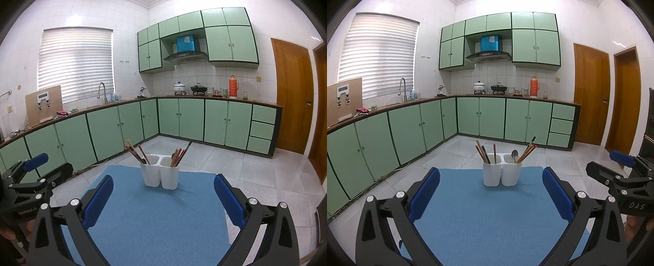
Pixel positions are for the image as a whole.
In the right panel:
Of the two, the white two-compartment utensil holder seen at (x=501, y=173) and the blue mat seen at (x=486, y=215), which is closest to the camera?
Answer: Pretty sure it's the blue mat.
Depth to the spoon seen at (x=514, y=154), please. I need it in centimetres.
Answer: Around 49.8 cm.
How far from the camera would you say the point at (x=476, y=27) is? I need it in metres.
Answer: Close to 1.685 m.
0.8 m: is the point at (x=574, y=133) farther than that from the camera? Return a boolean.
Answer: True
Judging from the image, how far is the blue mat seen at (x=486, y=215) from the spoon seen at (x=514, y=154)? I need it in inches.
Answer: Approximately 10.2 in.
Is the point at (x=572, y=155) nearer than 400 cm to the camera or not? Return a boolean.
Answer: True
